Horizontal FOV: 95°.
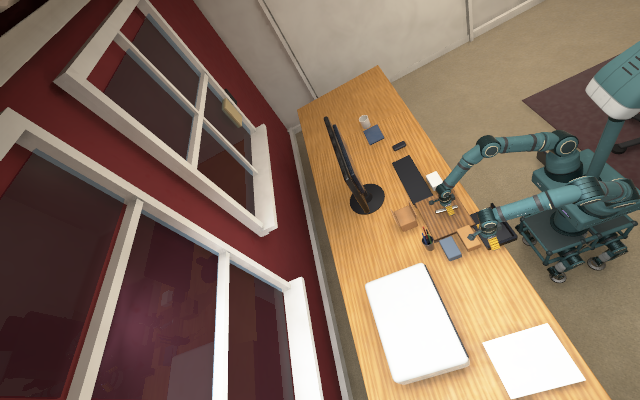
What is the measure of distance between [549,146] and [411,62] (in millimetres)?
2955

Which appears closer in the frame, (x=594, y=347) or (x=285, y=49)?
(x=594, y=347)

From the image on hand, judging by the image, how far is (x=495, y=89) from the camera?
3.279 meters

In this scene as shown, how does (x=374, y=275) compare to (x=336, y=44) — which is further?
(x=336, y=44)

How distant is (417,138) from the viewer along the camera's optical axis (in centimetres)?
236.3

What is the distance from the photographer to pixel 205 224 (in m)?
1.658

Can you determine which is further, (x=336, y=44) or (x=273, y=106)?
(x=273, y=106)

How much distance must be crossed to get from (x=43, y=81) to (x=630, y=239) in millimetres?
3462

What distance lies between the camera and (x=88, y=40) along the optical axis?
1331 millimetres

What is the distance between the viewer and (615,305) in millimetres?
1917

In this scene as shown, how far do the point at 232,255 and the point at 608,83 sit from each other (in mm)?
1780

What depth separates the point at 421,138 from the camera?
2345 millimetres

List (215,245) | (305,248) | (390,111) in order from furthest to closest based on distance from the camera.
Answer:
(305,248)
(390,111)
(215,245)

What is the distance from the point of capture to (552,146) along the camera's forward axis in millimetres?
1492

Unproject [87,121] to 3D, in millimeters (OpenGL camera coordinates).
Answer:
(-976, 329, -1228)

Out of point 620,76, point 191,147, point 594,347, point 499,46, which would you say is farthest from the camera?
point 499,46

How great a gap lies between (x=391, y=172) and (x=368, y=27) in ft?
7.361

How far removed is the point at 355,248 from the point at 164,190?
1260 millimetres

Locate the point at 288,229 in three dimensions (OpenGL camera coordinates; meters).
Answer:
(-0.299, -0.280, -2.781)

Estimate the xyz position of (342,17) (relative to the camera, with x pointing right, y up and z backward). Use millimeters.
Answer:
(261, 2121, -3400)

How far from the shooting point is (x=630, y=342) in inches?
70.85

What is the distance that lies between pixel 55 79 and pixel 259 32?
2775 millimetres

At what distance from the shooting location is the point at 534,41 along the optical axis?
3.402 m
